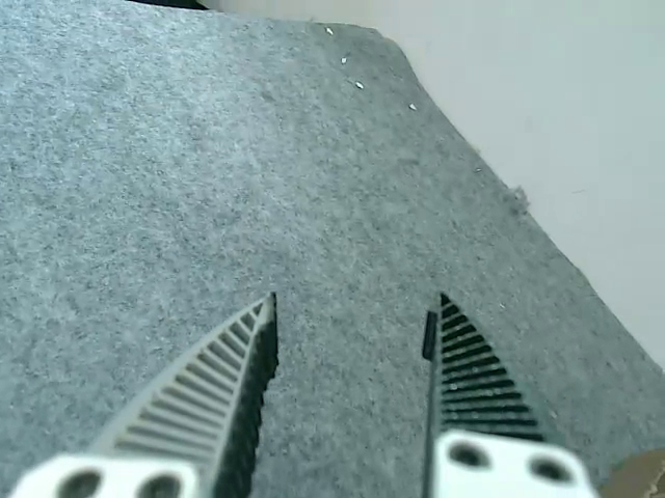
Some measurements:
In this picture, how far from the camera is pixel (338, 127) (cm)? 42.5 centimeters
What is the distance between the camera and pixel (496, 24) (cm)? 47.7 centimeters
I need to know which is nearer the camera, pixel (314, 273) or pixel (65, 214). pixel (65, 214)
So how far away from us is pixel (595, 273) in this picture (cm)? 45.3 centimeters
the camera and pixel (383, 272) less than 20 centimeters apart? Return a boolean. false
Roughly how far is pixel (338, 127) from pixel (383, 272) in the actual scene (cm)? 15.7 centimeters
Based on this photo, what's the distance between pixel (595, 273) and pixel (496, 24) (cm)? 26.7 centimeters
